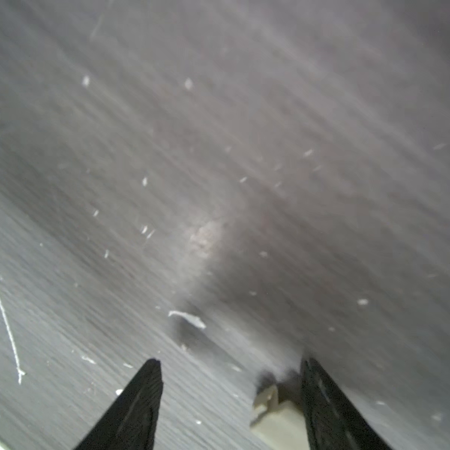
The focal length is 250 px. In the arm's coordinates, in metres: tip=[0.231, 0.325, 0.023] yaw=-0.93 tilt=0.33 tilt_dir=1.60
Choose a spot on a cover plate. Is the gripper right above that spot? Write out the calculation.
Cover plate: at (272, 409)
Spot straight below the gripper: (235, 353)
Gap right in the image ≈ 0.016 m
Gap up in the image ≈ -0.021 m
Image right, in the arm's axes = (cos(yaw), sin(yaw)) = (cos(-0.93), sin(-0.93)) = (0.598, -0.802)
Image up, in the arm's axes = (-sin(yaw), cos(yaw)) = (0.802, 0.598)
Move = gap right × image right + gap up × image up = 0.016 × (0.598, -0.802) + (-0.021) × (0.802, 0.598) = (-0.007, -0.025) m
Goal = tip + move = (0.231, 0.325) + (-0.007, -0.025) = (0.224, 0.300) m
Length of the move = √((-0.007)² + (-0.025)²) = 0.026 m
Lined up (within 0.02 m)? 0.026 ≥ 0.02, so no
